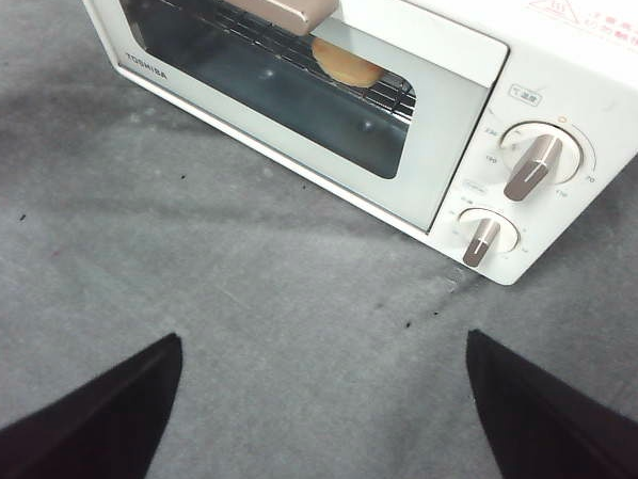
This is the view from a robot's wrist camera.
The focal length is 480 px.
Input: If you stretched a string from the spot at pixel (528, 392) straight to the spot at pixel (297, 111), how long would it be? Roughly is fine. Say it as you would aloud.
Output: Three hundred fifty-four millimetres
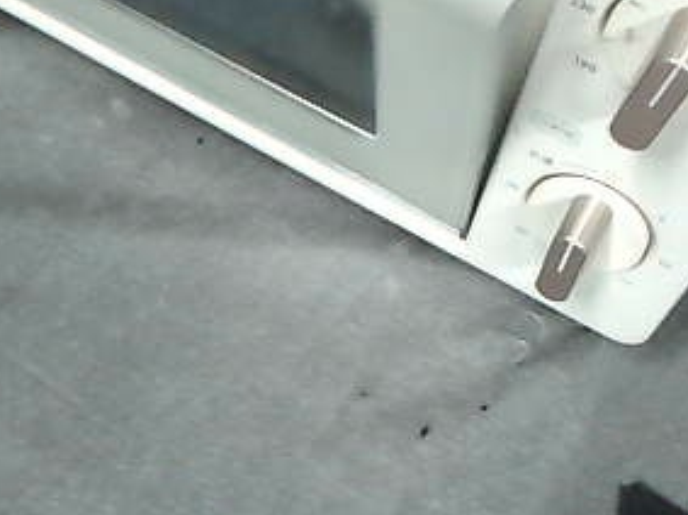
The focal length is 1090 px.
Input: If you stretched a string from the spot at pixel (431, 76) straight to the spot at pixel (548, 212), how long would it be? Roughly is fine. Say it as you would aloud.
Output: Fifty-four millimetres
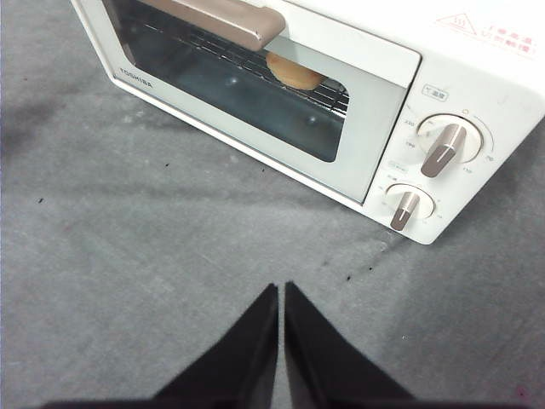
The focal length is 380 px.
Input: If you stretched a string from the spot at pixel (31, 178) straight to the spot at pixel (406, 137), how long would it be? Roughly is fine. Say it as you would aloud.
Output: Three hundred sixty-one millimetres
